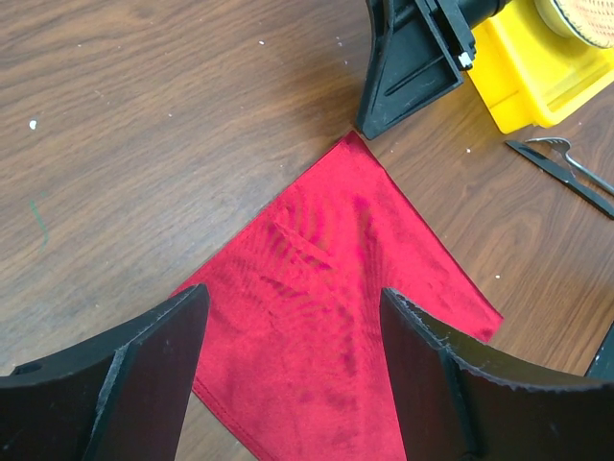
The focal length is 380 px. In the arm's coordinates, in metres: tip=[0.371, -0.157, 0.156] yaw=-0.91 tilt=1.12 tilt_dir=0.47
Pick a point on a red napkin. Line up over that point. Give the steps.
Red napkin: at (293, 374)
Spot straight below the gripper: (229, 309)
Gap right in the image ~ 0.052 m
Gap up in the image ~ -0.048 m
Image right, in the arm's axes = (cos(yaw), sin(yaw)) = (cos(-0.91), sin(-0.91)) = (0.614, -0.790)
Image up, in the arm's axes = (-sin(yaw), cos(yaw)) = (0.790, 0.614)
Move = gap right * image right + gap up * image up = 0.052 * (0.614, -0.790) + (-0.048) * (0.790, 0.614) = (-0.006, -0.071) m
New position = tip + move = (0.371, -0.157) + (-0.006, -0.071) = (0.365, -0.228) m
Distance to move = sqrt((-0.006)**2 + (-0.071)**2) = 0.071 m
Lined up before the move (within 0.02 m)? 0.071 >= 0.02, so no
